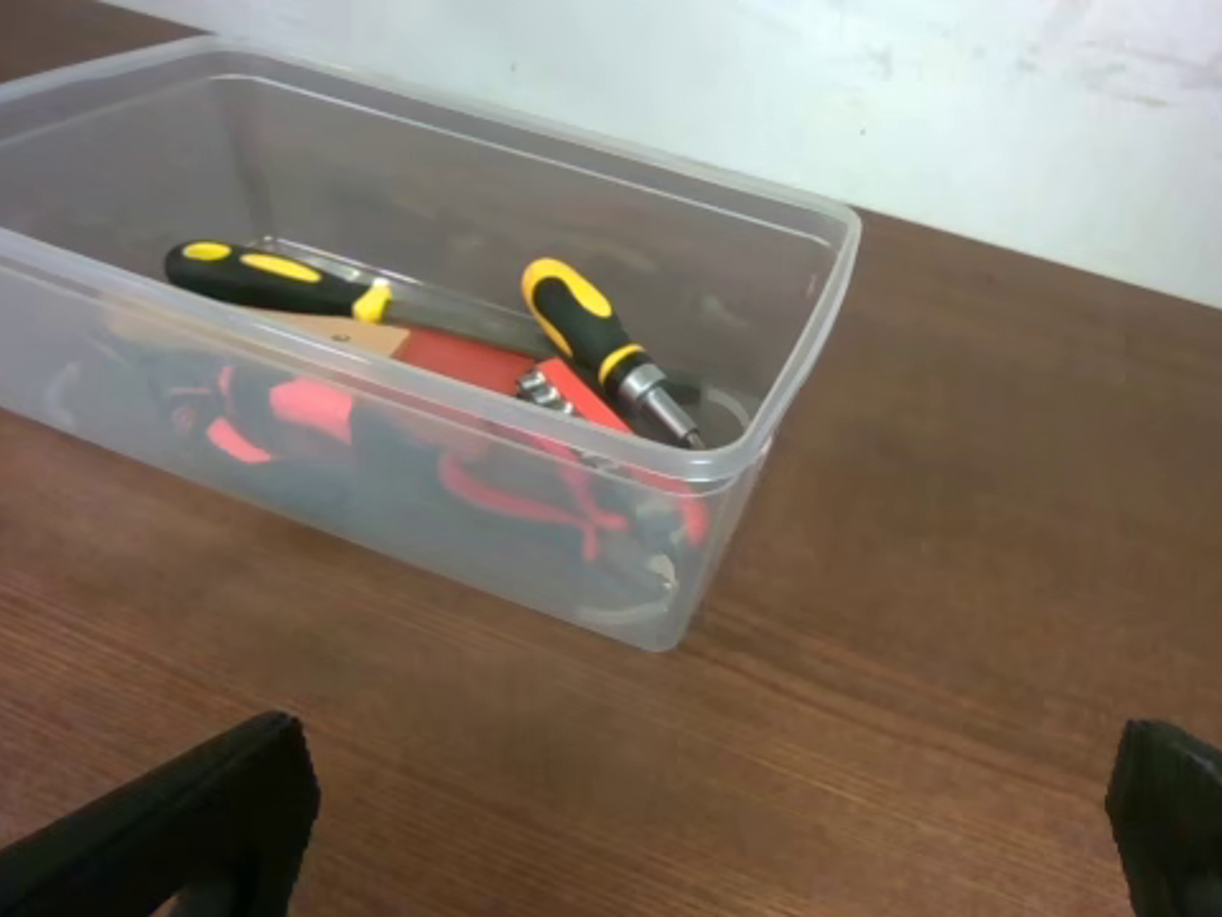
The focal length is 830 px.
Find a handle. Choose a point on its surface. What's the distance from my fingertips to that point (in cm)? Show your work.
Where the fingertips would meet: at (708, 759), depth ≈ 9.5 cm
Handle: at (240, 276), depth ≈ 37.2 cm
Ahead = object depth - fingertip depth = 37.2 - 9.5 = 27.7 cm
Right of the fingertips ≈ -21.3 cm
Down from the fingertips ≈ -11.6 cm
Straight-line distance = √(ahead² + right² + down²) = √(27.7² + (-21.3)² + (-11.6)²) = 36.8 cm
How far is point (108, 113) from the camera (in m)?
0.35
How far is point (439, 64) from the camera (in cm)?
63.4
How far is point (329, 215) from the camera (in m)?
0.42
